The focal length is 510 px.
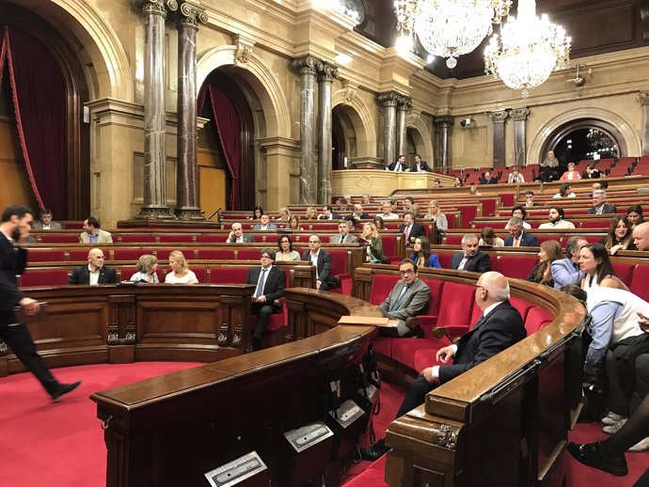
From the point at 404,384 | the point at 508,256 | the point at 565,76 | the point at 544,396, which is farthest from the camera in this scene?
the point at 565,76

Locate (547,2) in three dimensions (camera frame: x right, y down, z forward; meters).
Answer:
(7.53, -8.13, 17.31)

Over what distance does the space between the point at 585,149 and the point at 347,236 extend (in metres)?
15.0

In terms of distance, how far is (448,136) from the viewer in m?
19.3

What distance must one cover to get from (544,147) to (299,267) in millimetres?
15350

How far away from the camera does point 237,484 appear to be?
1.54 m

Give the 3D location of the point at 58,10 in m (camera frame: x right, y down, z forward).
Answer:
(-4.50, -3.95, 8.70)

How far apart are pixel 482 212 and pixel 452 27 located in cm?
342

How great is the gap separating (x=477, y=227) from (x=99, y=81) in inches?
281

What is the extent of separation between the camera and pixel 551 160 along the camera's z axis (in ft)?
43.6

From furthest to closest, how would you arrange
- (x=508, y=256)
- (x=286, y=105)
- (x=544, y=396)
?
1. (x=286, y=105)
2. (x=508, y=256)
3. (x=544, y=396)

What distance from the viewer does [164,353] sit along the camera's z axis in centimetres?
425

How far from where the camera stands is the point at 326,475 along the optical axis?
2057 mm

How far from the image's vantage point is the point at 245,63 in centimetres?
1172

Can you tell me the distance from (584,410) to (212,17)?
1039 centimetres

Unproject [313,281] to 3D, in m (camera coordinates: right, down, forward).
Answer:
(-0.10, 0.35, 4.74)

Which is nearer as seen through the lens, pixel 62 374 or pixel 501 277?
pixel 501 277

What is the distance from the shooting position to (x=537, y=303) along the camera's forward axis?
2768 millimetres

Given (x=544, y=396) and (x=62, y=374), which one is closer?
(x=544, y=396)

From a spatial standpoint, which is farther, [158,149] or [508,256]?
[158,149]

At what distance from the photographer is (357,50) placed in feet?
49.3

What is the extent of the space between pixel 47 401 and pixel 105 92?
7.44 metres

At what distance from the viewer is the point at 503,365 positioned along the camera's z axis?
1347 millimetres
